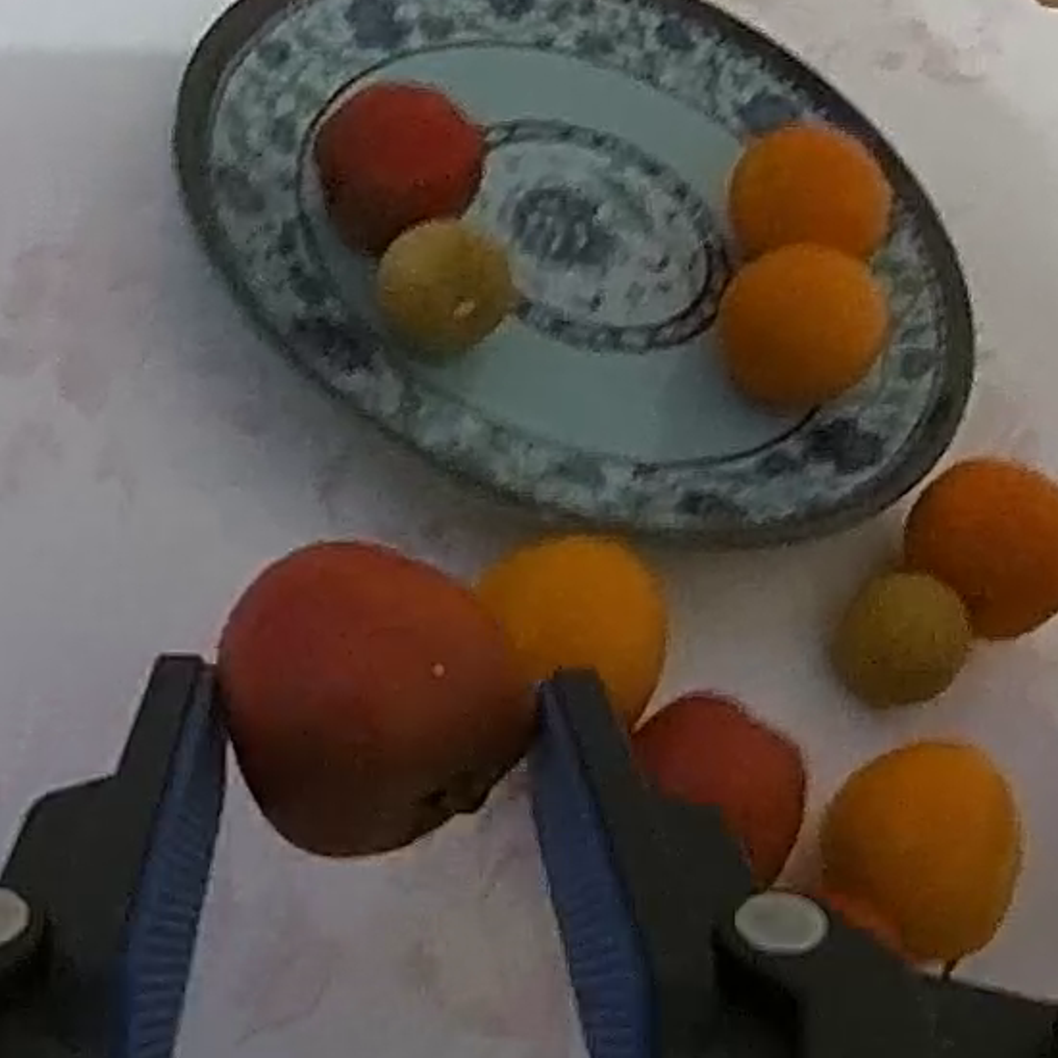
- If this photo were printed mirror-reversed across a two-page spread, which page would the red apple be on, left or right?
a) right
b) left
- a
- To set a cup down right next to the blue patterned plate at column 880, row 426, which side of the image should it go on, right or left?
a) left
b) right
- b
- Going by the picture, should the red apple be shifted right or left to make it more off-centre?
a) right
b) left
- b
